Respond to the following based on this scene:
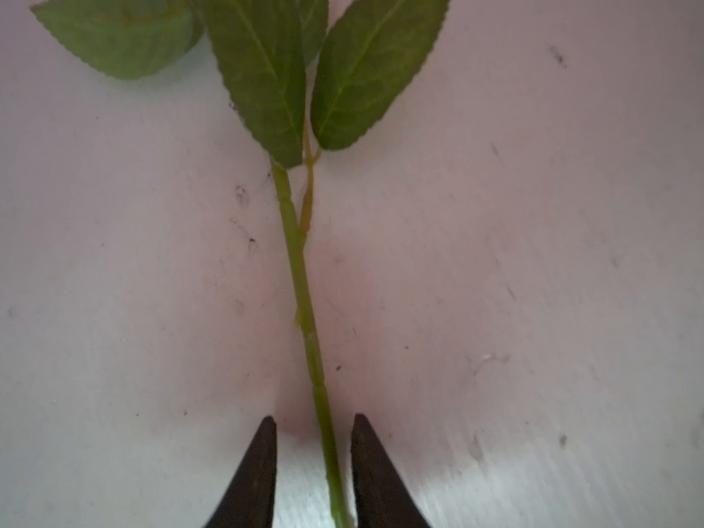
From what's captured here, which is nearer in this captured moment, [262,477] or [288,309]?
[262,477]

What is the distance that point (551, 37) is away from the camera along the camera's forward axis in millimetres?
102

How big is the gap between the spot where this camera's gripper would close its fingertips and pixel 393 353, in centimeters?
3.7

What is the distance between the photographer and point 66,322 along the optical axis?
9.6 cm

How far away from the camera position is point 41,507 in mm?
95

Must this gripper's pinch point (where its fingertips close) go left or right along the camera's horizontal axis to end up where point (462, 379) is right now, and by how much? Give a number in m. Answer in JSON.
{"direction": "right", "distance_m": 0.050}

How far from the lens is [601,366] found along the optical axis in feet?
0.332

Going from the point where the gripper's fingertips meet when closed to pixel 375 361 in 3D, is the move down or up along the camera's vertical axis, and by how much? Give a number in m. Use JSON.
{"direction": "up", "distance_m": 0.020}

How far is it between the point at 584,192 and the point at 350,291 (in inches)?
3.02

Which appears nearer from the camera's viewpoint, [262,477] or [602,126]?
[262,477]

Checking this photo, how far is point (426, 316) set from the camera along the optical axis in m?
0.100

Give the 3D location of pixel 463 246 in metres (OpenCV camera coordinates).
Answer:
(0.035, -0.005, 0.101)

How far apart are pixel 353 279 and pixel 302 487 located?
0.227 feet

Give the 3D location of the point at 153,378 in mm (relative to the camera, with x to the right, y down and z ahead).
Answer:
(-72, 39, 98)

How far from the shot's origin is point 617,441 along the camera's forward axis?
10.1cm

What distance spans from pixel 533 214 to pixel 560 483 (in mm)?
77

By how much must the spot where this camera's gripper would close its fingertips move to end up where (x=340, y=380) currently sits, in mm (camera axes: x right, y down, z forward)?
(11, -13, 7)

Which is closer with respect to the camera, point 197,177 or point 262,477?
point 262,477

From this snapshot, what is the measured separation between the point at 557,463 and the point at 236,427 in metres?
0.103

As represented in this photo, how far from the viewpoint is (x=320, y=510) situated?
0.328 ft

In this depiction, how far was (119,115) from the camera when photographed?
0.097 meters

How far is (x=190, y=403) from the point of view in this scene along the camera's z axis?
0.098 metres

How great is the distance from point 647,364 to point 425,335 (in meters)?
0.063

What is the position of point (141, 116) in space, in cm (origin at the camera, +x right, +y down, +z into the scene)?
(-7.7, -5.1, 9.8)

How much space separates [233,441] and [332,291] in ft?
0.199
